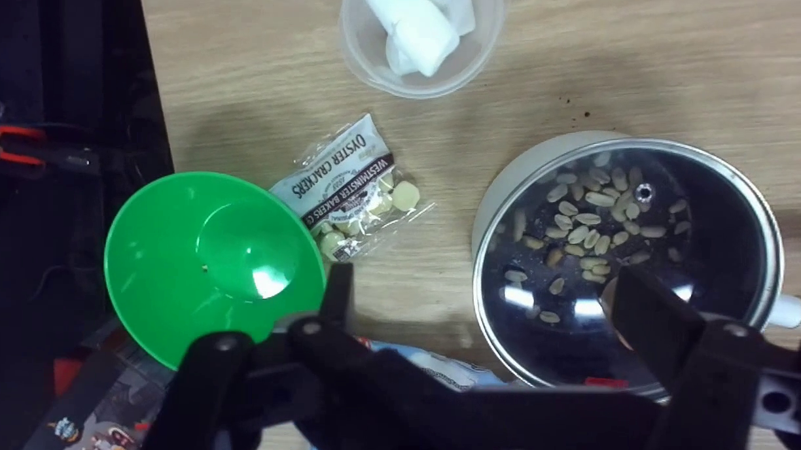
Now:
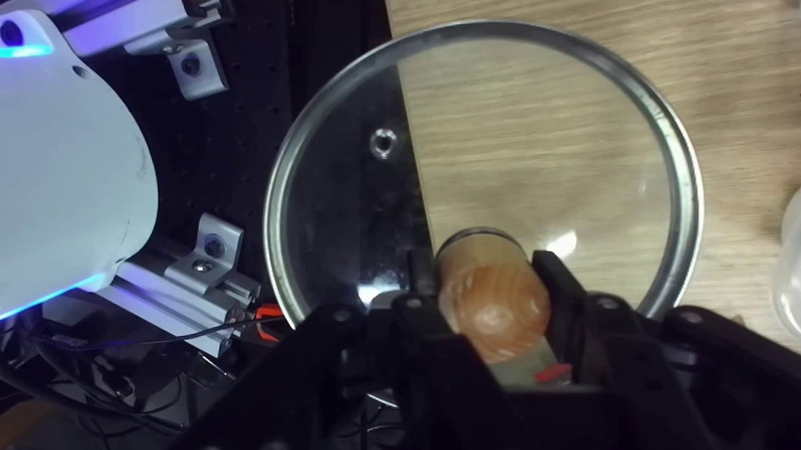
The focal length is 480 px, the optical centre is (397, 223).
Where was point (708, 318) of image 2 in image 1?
on the gripper
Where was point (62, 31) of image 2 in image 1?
out of view
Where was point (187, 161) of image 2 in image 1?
out of view
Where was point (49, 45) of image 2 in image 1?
out of view
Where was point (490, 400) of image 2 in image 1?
on the gripper
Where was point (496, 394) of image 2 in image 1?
on the gripper
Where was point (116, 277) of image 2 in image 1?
out of view
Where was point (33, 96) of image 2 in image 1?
out of view
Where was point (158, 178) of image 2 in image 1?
out of view
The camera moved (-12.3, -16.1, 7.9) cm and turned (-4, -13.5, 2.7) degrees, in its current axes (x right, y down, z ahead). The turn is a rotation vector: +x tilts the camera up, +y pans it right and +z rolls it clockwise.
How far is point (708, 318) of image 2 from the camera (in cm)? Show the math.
Same point in image 1: it moves with the camera, so can't triangulate
Depth by eye ≈ 11.7 cm
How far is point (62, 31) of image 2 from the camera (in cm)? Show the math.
Same point in image 1: out of view, so can't triangulate
Depth by eye ≈ 29.7 cm
